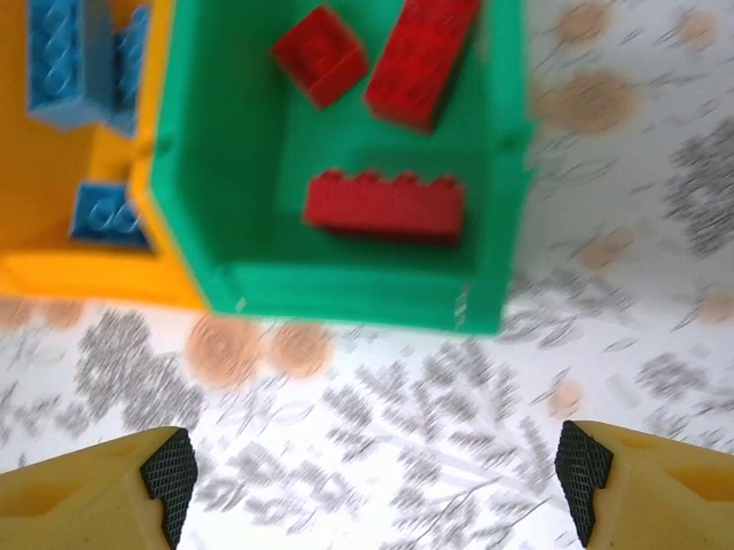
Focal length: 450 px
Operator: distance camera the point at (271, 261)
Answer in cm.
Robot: Depth: 21.5 cm.
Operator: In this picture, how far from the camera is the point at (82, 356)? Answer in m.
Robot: The point at (82, 356) sits about 0.247 m away.
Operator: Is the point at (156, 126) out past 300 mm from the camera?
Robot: nope
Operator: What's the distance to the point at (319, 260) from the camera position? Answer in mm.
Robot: I'd estimate 214 mm.
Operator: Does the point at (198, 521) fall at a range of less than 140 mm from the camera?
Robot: nope
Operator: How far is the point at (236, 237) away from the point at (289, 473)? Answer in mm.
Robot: Roughly 113 mm.
